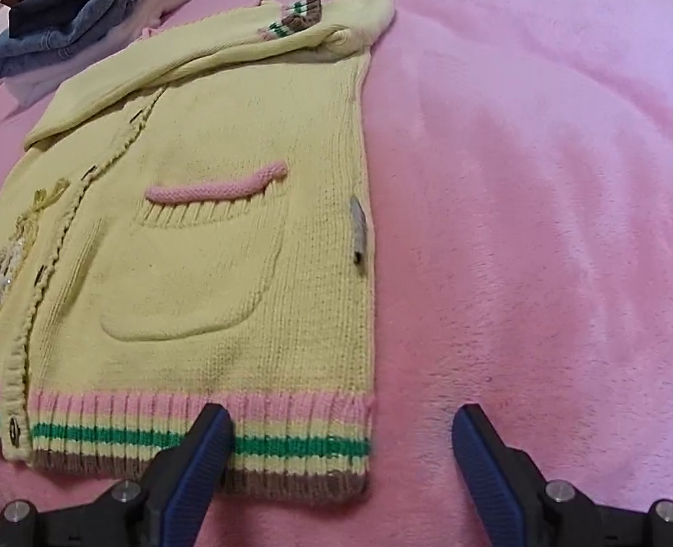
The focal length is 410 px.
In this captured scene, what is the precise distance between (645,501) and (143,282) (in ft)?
0.651

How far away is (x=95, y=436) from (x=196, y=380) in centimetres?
4.9

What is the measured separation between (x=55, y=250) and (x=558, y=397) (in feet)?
0.733

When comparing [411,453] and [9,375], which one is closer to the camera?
[411,453]

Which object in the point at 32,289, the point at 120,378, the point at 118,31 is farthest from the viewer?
the point at 118,31

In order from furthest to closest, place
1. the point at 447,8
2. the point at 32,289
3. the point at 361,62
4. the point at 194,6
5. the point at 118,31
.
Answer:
1. the point at 194,6
2. the point at 118,31
3. the point at 447,8
4. the point at 361,62
5. the point at 32,289

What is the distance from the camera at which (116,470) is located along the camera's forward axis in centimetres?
11.8

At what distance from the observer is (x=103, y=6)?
0.342 m

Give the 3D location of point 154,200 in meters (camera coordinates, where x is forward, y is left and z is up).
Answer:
(0.178, 0.087, 0.036)

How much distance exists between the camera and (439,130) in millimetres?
173

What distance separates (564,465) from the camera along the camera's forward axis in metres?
0.094

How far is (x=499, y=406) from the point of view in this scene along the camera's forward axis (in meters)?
0.108

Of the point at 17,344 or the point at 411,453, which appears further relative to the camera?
the point at 17,344

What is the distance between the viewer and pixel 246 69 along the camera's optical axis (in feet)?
0.797

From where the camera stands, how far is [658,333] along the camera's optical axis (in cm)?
10.5

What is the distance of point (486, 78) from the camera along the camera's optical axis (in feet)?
0.635

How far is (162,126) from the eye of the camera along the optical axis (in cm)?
22.4

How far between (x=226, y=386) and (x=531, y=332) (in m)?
0.099

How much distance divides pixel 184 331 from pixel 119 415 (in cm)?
4.0

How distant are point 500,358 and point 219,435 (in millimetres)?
86

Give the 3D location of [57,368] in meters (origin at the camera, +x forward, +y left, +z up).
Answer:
(0.137, 0.117, -0.037)

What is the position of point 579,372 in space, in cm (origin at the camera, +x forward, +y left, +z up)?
(10.7, -7.5, -2.9)

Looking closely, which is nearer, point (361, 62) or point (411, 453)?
point (411, 453)
